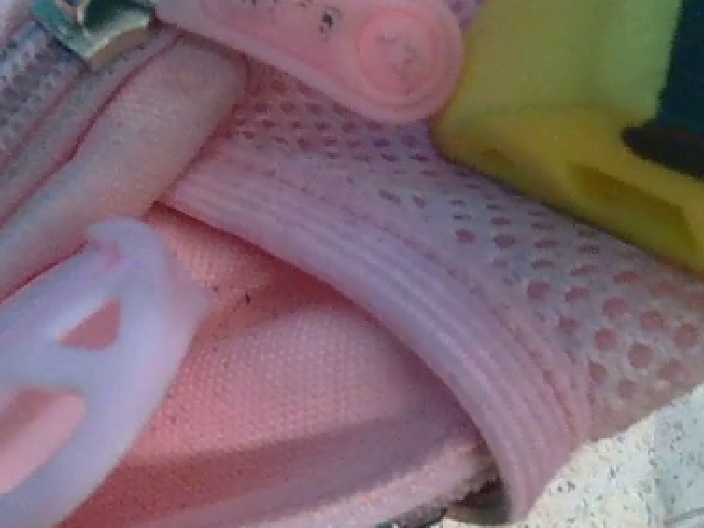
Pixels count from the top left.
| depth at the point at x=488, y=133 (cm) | 6 |
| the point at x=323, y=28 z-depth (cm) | 7 |
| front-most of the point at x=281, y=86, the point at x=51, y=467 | point at x=51, y=467 |
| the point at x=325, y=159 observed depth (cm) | 7 |
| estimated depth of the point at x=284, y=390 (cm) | 6 |
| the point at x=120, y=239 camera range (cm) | 7 |
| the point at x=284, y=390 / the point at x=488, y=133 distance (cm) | 3 |
